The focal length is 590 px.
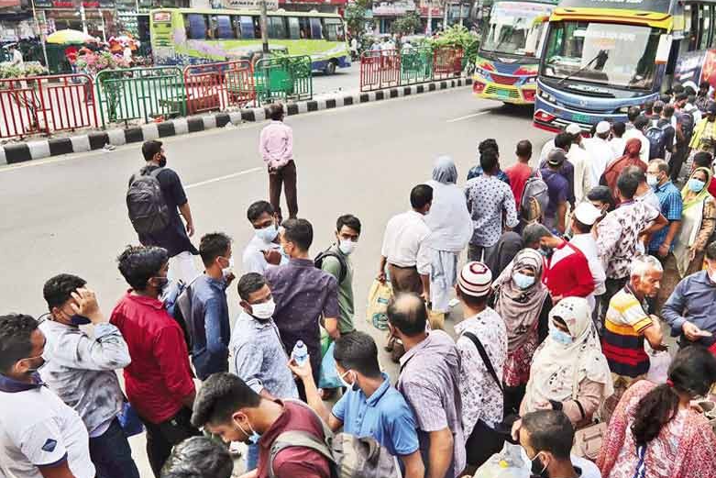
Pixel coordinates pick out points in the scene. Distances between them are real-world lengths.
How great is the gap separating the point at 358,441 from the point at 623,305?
6.32 feet

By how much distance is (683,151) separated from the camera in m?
8.76

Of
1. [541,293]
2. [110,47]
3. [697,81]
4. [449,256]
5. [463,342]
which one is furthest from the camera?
[110,47]

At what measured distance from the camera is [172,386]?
269 centimetres

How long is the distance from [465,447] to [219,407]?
1.44m

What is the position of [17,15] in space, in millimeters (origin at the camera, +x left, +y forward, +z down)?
(14097, 25028, -9266)

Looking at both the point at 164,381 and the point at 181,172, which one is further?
the point at 181,172

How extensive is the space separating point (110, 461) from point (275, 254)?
1.60 meters

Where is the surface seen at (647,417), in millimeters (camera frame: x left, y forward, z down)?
(-1051, 2122, 649)

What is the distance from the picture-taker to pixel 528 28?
47.9ft

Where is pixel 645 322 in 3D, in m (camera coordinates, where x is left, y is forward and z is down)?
(-1.51, 3.07, 0.44)

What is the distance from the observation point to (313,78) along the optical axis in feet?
75.3

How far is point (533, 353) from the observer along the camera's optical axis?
350 centimetres

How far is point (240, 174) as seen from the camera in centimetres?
924

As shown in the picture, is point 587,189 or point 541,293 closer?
point 541,293

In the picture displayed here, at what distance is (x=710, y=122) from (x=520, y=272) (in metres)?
6.71

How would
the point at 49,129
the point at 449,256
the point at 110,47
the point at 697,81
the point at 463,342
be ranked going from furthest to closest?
the point at 110,47, the point at 697,81, the point at 49,129, the point at 449,256, the point at 463,342

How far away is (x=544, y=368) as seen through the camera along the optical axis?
290 centimetres

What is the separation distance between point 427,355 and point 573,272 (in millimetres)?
1587

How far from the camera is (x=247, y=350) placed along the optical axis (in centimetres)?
266

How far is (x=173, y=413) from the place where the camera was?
2.83 m

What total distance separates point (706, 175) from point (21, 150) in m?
9.91

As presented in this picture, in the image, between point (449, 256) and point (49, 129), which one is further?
point (49, 129)
